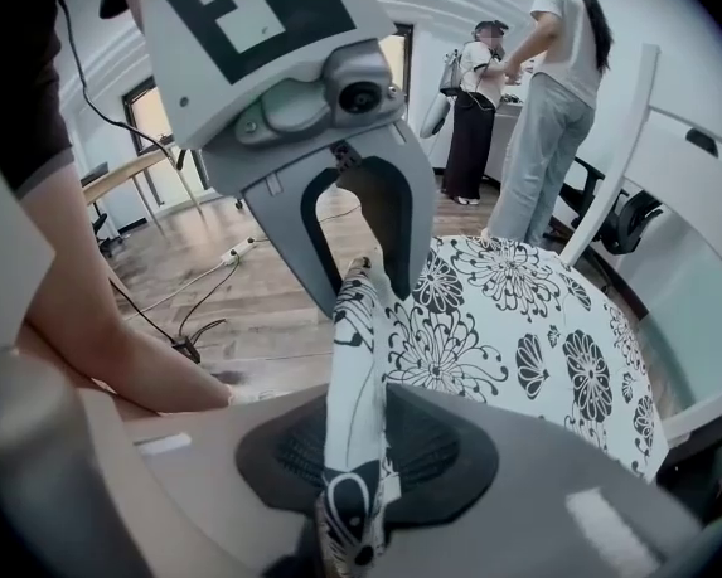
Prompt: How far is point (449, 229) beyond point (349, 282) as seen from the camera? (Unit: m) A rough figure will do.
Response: 1.01 meters.

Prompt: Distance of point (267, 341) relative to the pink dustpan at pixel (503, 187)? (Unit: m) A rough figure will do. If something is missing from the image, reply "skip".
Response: skip

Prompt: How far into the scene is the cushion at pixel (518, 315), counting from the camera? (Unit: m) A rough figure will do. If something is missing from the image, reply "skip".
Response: 0.17 meters.

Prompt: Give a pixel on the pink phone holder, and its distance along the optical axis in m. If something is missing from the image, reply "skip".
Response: skip

